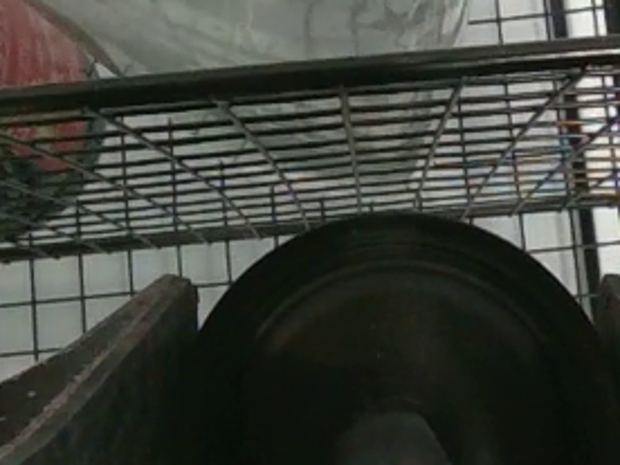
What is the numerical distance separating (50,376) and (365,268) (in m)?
0.050

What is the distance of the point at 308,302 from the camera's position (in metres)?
0.140

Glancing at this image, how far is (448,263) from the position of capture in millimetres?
141

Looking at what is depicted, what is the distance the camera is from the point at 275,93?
11.0 centimetres

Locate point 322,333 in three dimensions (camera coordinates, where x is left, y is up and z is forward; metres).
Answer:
(-0.002, -0.014, 0.139)

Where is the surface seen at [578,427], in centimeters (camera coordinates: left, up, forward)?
(-3.9, -2.8, 13.7)

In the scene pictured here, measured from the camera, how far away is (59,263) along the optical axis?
0.296 meters

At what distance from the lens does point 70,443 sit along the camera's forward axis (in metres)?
0.093

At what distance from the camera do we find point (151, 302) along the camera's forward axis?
13.3 cm

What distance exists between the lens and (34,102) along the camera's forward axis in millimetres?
104

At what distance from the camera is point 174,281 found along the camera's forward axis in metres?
0.144

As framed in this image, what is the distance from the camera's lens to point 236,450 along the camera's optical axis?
136 mm

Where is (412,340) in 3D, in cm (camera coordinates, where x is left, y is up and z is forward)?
(-1.5, -1.5, 13.9)
